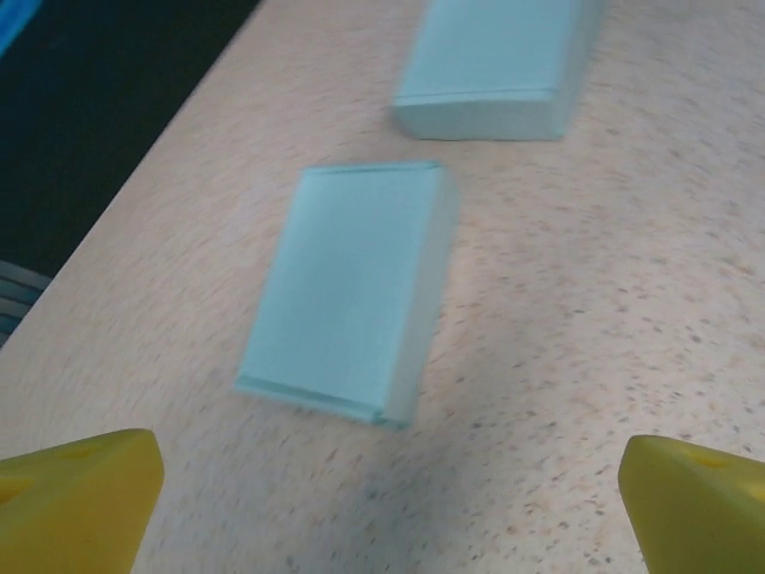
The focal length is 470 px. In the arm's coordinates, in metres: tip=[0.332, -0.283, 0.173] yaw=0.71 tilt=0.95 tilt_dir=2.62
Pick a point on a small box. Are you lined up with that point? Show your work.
Small box: at (341, 335)
Where the gripper would land if lowered straight down: (531, 472)
Gap right in the image ≈ -0.088 m
Gap up in the image ≈ 0.070 m
Image right, in the arm's axes = (cos(yaw), sin(yaw)) = (cos(0.71), sin(0.71)) = (0.758, 0.652)
Image up, in the arm's axes = (-sin(yaw), cos(yaw)) = (-0.652, 0.758)
Move = gap right × image right + gap up × image up = -0.088 × (0.758, 0.652) + 0.070 × (-0.652, 0.758) = (-0.112, -0.004) m
Goal = tip + move = (0.332, -0.283) + (-0.112, -0.004) = (0.220, -0.287) m
Distance to move = √((-0.112)² + (-0.004)²) = 0.112 m
Lined up (within 0.02 m)? 0.112 ≥ 0.02, so no
